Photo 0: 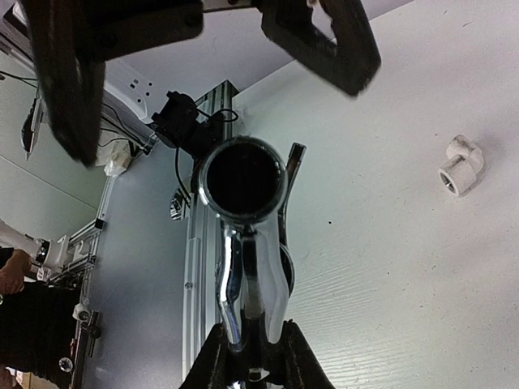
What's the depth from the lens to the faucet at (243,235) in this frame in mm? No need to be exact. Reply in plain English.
The faucet at (243,235) sits about 66 mm away.

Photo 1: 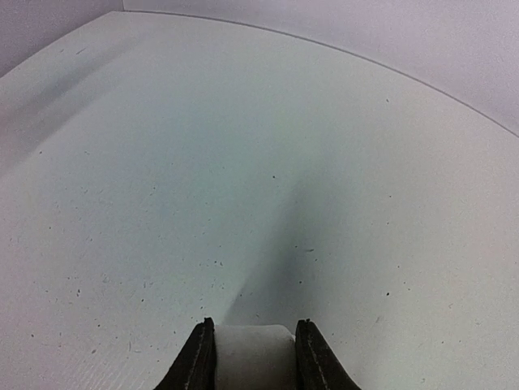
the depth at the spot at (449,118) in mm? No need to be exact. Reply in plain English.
About 295 mm.

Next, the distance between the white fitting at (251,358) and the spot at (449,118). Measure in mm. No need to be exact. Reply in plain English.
Around 367 mm, point to point.

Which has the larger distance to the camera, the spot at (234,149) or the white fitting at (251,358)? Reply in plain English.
The spot at (234,149).

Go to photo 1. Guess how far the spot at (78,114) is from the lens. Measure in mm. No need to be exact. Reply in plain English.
Approximately 271 mm.

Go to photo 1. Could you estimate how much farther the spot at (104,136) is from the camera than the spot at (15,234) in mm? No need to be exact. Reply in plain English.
It's 69 mm farther away.

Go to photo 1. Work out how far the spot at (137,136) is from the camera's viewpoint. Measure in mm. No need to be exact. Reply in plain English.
Somewhere near 248 mm.

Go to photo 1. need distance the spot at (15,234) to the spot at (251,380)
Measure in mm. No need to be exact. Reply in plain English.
Around 230 mm, point to point.

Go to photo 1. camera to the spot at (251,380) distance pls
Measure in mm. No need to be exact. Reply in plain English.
Approximately 79 mm.

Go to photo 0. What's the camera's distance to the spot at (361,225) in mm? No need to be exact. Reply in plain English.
Around 319 mm.

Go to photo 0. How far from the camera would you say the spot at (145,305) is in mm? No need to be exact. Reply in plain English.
About 490 mm from the camera.

